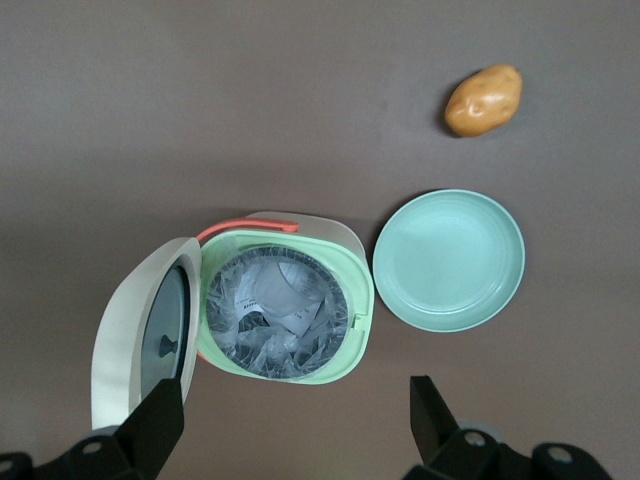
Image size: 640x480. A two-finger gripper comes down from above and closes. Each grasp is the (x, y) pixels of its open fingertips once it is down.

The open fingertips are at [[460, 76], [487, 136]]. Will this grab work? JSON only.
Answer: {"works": true}

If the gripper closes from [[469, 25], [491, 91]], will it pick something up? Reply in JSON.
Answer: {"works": false, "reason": "finger_hits_object"}

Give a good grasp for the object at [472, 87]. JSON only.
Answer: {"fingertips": [[464, 70], [497, 136]]}

